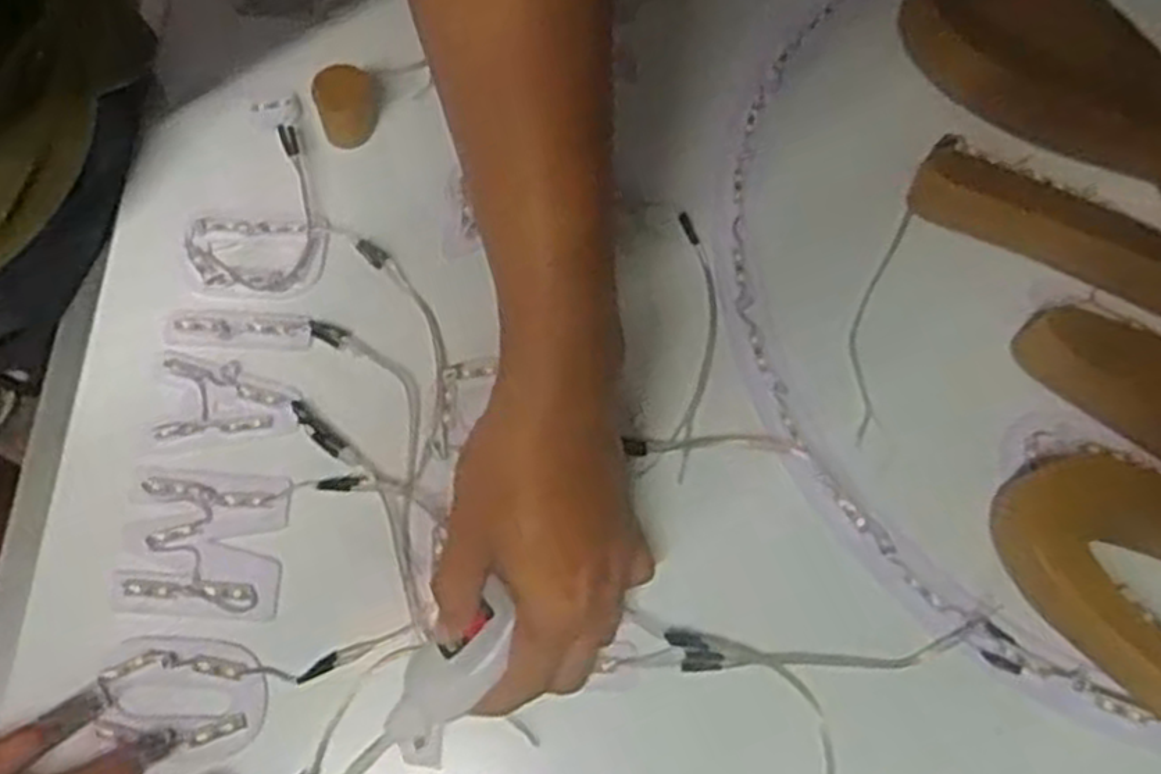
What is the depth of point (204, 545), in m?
0.503
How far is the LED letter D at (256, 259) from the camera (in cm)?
56.6
